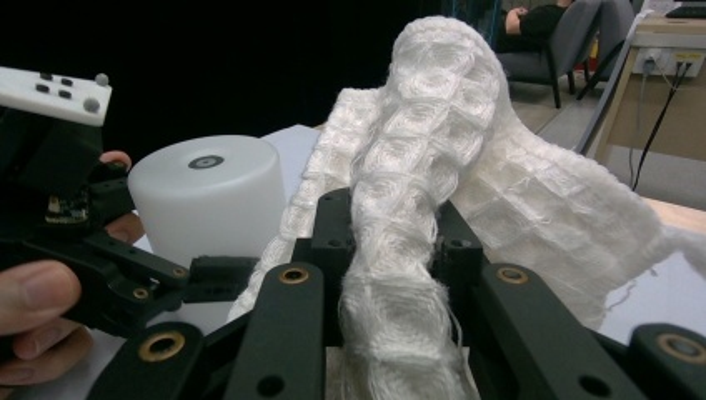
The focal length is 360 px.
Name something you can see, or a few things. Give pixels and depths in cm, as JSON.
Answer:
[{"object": "cloth", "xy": [433, 167], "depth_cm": 8.5}]

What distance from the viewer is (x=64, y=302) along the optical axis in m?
0.139

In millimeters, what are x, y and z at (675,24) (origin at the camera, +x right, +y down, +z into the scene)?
(1060, -575, 1183)

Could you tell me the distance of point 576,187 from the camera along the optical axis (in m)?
0.097

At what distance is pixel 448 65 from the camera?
95 millimetres

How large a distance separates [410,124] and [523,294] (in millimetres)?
45

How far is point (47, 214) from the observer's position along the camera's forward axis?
6.10 inches

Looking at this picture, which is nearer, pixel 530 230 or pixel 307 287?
pixel 307 287

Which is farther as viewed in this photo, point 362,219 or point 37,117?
point 37,117

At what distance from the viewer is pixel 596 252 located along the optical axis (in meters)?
0.100

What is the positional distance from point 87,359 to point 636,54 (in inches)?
64.61

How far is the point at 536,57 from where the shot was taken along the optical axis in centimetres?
296.7

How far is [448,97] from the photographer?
89mm

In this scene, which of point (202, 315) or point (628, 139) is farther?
point (628, 139)

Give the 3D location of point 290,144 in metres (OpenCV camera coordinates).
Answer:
(-0.094, -0.084, 0.553)

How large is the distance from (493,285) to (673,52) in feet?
5.198

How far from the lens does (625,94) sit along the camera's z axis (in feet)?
4.270

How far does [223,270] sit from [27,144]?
94 mm
